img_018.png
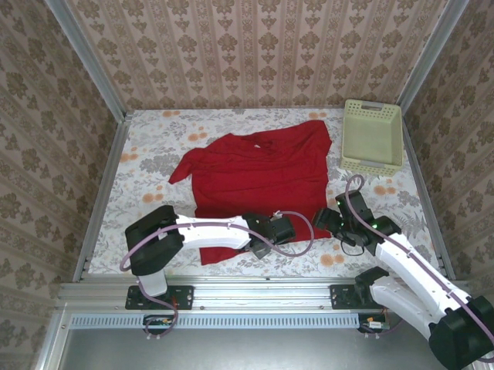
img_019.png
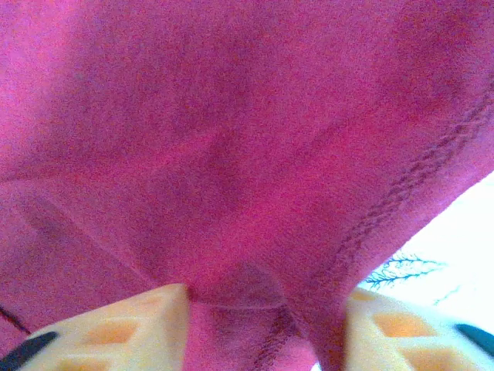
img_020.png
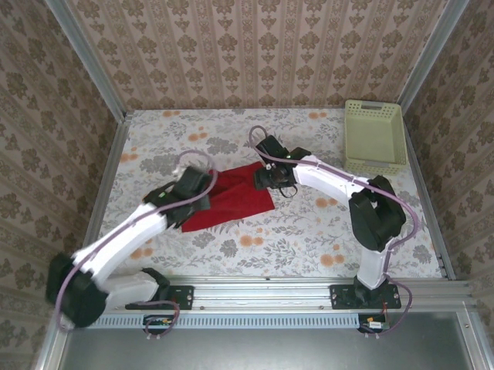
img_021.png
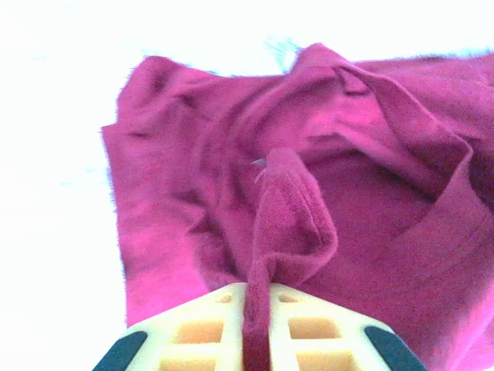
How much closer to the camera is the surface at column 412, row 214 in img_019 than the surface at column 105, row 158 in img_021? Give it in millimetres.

149 mm

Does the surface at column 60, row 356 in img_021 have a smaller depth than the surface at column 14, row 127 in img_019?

nope

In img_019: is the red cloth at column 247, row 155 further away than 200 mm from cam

nope

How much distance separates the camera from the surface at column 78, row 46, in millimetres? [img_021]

about 242 mm

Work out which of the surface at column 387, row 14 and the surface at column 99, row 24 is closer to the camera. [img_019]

the surface at column 387, row 14

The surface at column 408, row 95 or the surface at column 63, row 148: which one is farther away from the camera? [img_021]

the surface at column 63, row 148

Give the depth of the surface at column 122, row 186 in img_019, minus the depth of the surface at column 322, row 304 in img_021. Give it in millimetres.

46 mm

